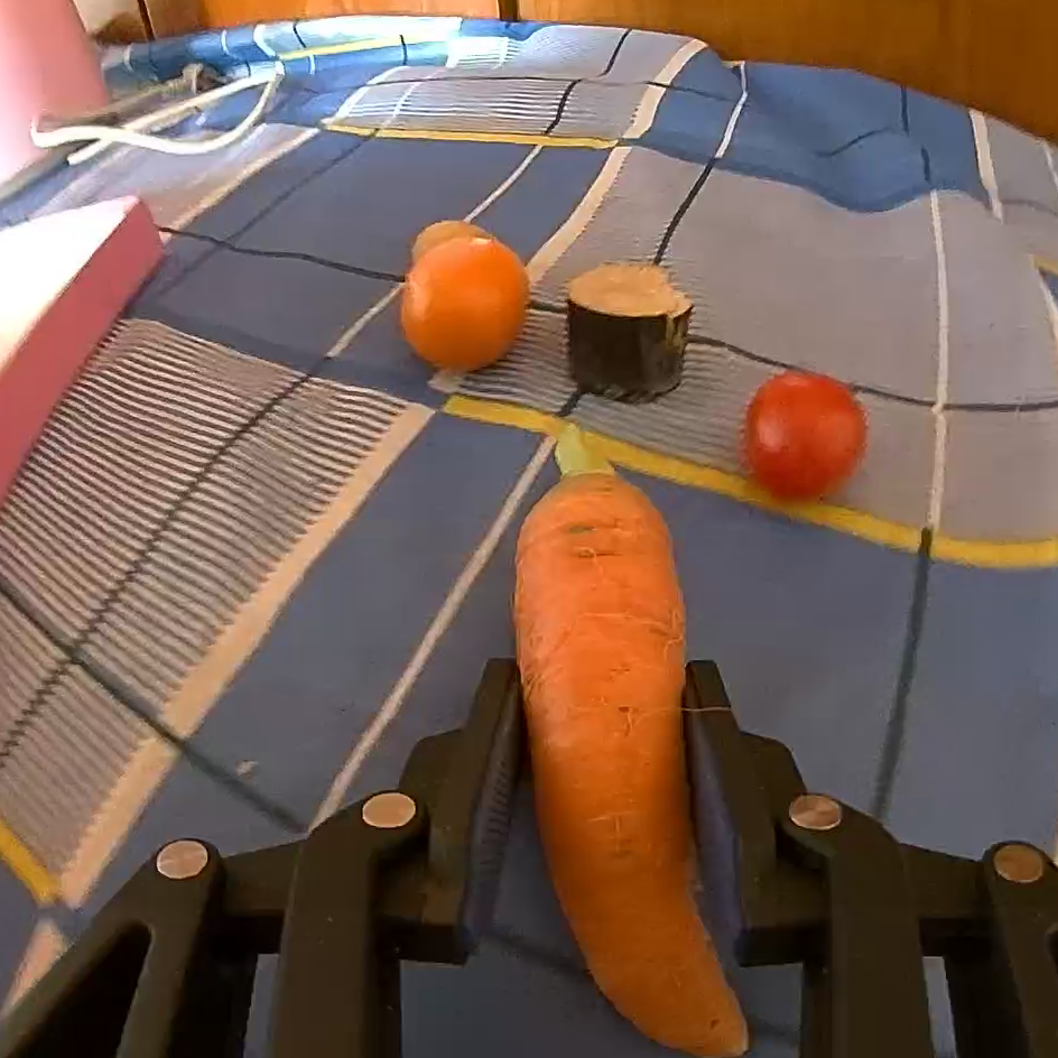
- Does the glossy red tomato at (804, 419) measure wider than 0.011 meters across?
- yes
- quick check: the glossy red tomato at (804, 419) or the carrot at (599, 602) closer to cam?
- the carrot
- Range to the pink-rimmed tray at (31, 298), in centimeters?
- about 17.6 centimeters
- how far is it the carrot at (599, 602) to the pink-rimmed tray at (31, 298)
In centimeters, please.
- about 23.1 centimeters
